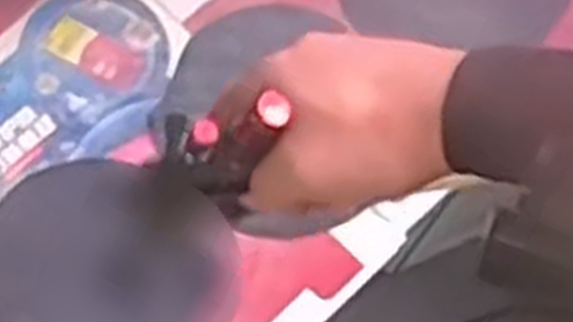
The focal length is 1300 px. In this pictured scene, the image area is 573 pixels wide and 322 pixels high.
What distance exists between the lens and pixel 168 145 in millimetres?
804

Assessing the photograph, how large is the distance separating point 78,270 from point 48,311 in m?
0.031

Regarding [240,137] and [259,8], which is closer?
[240,137]

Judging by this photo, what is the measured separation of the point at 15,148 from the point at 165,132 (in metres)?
0.093

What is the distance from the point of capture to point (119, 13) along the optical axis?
0.832m

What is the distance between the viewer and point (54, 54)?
819 mm

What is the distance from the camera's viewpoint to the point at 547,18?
85.9 centimetres

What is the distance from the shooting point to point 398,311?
155.9 cm

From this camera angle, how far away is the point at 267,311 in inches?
30.63

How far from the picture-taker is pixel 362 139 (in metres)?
0.523

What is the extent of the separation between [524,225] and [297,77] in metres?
0.112

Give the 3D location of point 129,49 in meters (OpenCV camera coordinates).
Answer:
(-0.100, -0.071, 0.826)

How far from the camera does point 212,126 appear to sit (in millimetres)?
539

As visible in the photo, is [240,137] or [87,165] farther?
[87,165]

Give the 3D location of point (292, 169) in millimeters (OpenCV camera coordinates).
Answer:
(2, 4, 531)

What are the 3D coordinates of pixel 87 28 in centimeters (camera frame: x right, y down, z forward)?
(-12.7, -8.5, 82.7)

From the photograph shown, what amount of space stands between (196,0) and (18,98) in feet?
0.425

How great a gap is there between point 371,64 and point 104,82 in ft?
0.986

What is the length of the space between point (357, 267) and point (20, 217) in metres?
0.206

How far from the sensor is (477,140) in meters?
0.519
